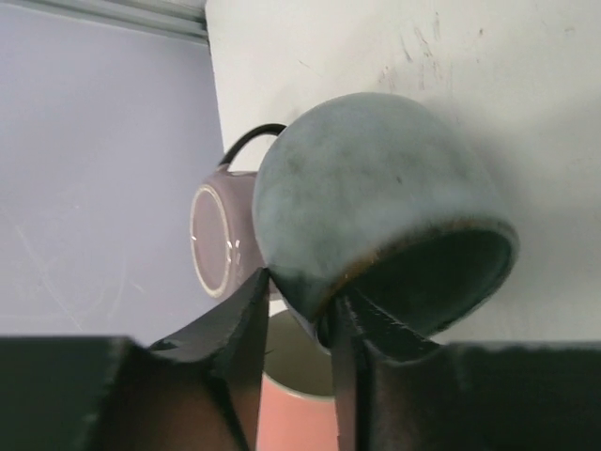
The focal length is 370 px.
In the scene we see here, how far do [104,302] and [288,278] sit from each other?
351mm

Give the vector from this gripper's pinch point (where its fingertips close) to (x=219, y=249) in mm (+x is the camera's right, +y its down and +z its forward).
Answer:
(-48, -6, 65)

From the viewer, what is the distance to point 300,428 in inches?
6.78

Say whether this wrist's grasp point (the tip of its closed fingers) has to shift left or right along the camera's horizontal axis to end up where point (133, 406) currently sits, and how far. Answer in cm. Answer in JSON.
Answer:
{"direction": "left", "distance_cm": 1.6}

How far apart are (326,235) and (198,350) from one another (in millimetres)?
60

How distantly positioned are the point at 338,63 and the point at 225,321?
0.213 meters

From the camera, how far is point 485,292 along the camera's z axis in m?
0.156

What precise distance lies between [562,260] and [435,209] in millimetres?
70

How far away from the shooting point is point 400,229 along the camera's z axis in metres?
0.112

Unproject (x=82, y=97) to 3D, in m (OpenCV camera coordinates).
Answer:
(-0.256, -0.154, 0.425)

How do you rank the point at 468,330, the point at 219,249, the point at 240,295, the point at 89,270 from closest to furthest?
the point at 240,295 → the point at 468,330 → the point at 219,249 → the point at 89,270

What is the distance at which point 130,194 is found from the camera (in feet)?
1.425

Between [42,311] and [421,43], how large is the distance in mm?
412

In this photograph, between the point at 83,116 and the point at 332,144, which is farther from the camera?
the point at 83,116

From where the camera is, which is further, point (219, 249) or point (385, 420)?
point (219, 249)

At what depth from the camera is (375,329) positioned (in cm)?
8.3

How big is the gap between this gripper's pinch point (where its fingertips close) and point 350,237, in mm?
42

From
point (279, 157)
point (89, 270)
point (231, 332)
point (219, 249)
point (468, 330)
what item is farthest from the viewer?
point (89, 270)

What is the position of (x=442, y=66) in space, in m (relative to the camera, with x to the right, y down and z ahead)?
(0.071, -0.081, 0.182)

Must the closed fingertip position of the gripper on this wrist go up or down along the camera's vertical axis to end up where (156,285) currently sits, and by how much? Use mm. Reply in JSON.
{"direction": "down", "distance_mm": 48}

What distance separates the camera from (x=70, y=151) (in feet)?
1.341

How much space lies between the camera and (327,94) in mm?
260

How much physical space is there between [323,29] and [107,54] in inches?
12.82

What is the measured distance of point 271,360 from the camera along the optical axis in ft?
0.634

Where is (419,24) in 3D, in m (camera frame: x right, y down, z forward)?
(0.062, -0.107, 0.191)

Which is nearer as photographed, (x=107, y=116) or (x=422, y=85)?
(x=422, y=85)

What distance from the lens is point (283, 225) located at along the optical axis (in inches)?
5.03
